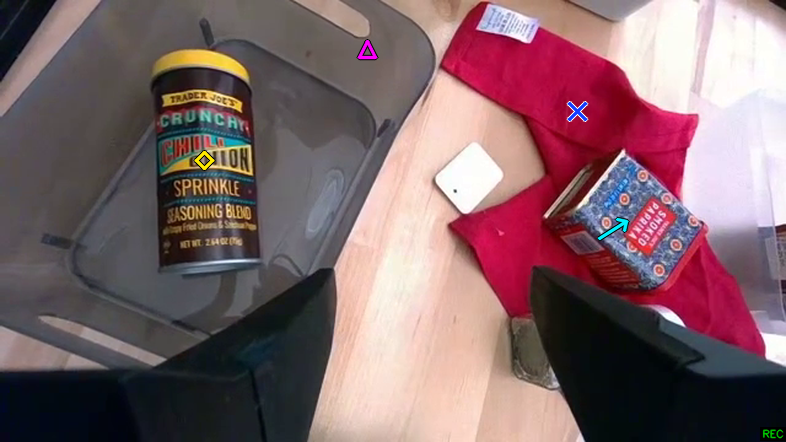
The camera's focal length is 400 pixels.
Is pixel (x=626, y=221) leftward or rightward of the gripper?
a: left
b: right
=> b
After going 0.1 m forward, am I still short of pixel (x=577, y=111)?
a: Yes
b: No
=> a
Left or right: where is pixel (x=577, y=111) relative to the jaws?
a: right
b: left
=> a
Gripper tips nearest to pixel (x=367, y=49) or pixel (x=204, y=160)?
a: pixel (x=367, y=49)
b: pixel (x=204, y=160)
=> b
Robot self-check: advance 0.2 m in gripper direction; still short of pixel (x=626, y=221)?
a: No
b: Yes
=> a
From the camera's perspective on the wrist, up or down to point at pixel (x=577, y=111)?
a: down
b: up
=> b
